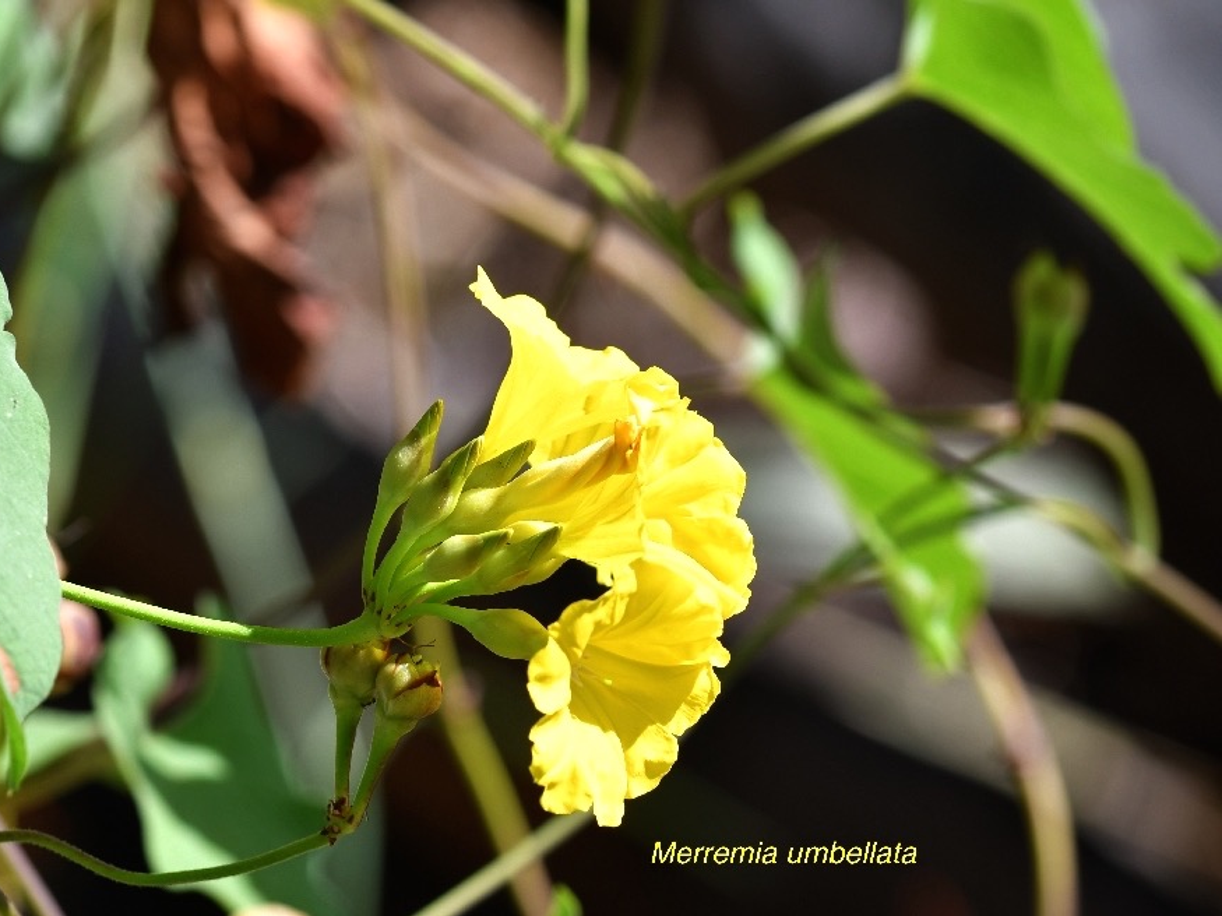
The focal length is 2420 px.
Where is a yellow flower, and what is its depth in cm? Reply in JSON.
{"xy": [630, 538], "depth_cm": 17.5}
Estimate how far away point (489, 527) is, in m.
0.177
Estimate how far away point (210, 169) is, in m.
0.306
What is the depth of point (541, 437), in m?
0.182
